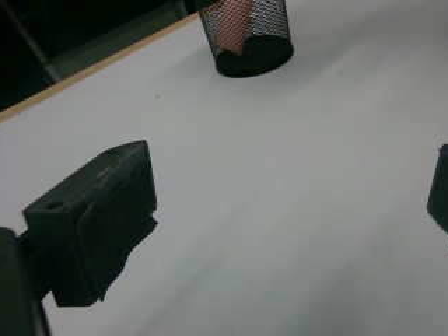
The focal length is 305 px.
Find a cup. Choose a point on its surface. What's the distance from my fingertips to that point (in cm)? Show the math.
Where the fingertips would meet: pixel (283, 154), depth ≈ 10.8 cm
Cup: pixel (248, 35), depth ≈ 30.8 cm
Forward = object depth - fingertip depth = 30.8 - 10.8 = 20.0 cm
Right of the fingertips ≈ -2.7 cm
Down from the fingertips ≈ -13.0 cm
Distance = √(forward² + right² + down²) = √(20.0² + (-2.7)² + (-13.0)²) = 24.0 cm
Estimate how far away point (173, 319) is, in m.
0.141
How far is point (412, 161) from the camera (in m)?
0.181
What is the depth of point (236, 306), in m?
0.140
